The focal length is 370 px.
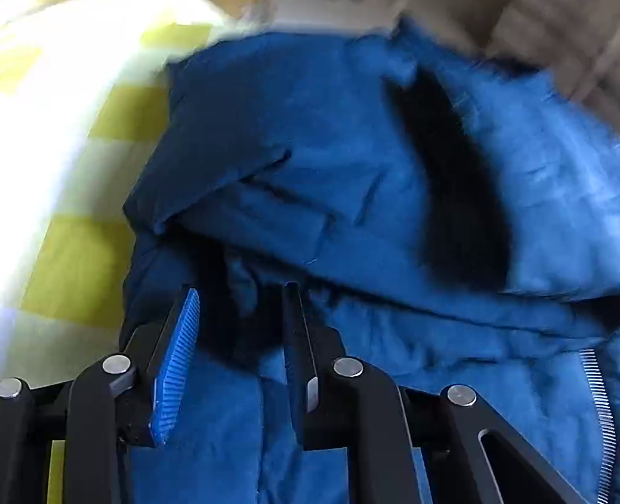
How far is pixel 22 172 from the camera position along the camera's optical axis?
0.153 meters

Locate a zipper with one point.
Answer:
(602,413)

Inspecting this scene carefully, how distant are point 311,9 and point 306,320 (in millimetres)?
755

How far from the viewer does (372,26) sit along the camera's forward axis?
655 millimetres

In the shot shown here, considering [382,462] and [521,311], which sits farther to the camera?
[521,311]

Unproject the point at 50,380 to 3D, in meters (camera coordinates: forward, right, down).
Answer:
(0.127, -0.111, 0.062)

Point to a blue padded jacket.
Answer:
(375,194)

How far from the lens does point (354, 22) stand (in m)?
0.650

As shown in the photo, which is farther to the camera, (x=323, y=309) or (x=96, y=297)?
(x=96, y=297)

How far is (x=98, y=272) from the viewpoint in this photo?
0.158m

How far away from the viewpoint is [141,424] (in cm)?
6.2

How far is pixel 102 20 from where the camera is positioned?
205 mm

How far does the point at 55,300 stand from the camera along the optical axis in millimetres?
145

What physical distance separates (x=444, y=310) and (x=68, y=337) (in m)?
0.161

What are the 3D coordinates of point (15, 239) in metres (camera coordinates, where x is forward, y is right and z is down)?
(0.144, -0.148, -0.002)

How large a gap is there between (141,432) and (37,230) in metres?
0.150

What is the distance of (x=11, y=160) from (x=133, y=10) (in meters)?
0.171

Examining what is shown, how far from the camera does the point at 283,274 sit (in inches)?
5.01

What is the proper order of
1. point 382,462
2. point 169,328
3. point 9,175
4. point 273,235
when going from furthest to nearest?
point 9,175
point 273,235
point 169,328
point 382,462
